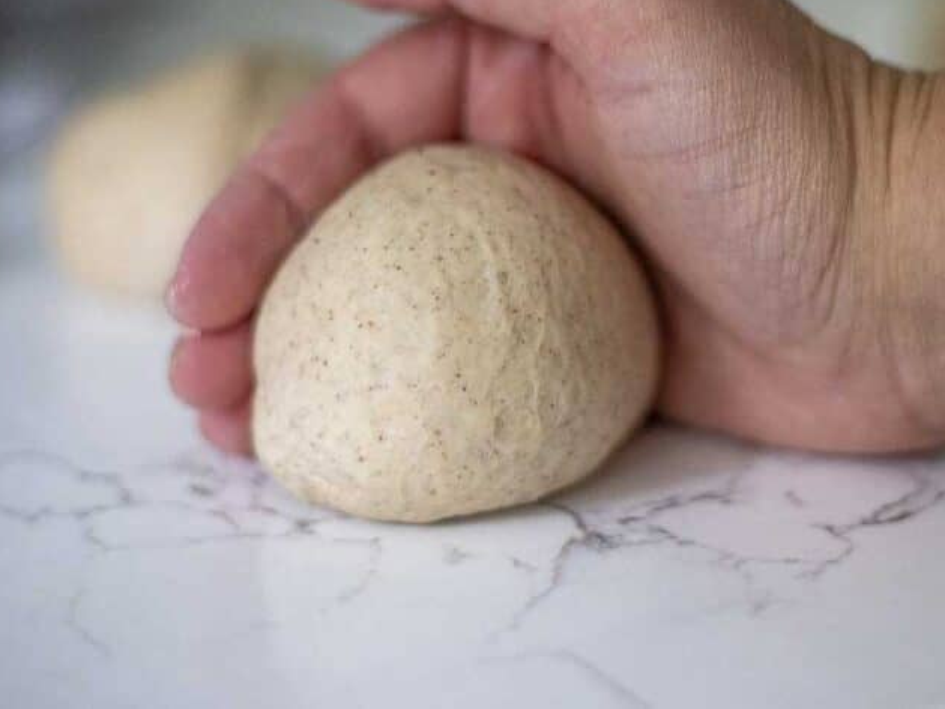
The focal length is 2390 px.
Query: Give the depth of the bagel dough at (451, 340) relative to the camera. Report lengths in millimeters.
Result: 394
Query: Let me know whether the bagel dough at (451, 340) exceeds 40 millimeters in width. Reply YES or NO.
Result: YES.
